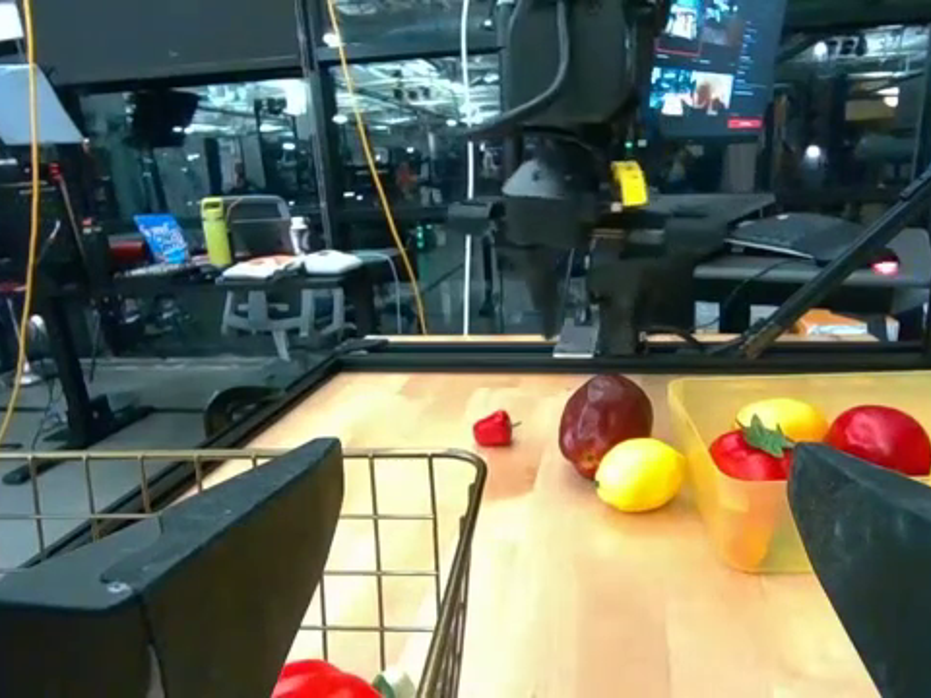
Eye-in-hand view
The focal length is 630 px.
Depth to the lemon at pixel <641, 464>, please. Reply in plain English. The distance between the lens and the lemon at pixel <641, 464> is 44.9 centimetres.
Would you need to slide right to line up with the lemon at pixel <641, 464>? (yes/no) yes
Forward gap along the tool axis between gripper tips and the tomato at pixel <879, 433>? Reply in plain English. The gripper's remaining advance to be level with the tomato at pixel <879, 433> is 27.9 centimetres.
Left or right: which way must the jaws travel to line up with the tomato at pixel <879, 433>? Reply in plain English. Horizontally, the tomato at pixel <879, 433> is offset from the gripper to the right.
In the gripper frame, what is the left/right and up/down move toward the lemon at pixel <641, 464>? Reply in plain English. To line the gripper up with the lemon at pixel <641, 464> in its own frame, it should move 7.8 centimetres to the right and 17.1 centimetres down.
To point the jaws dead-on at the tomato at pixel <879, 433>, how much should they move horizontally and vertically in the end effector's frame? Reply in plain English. In the gripper's own frame, pointing the fingers straight at the tomato at pixel <879, 433> calls for a shift of 23.2 centimetres to the right and 13.6 centimetres down.
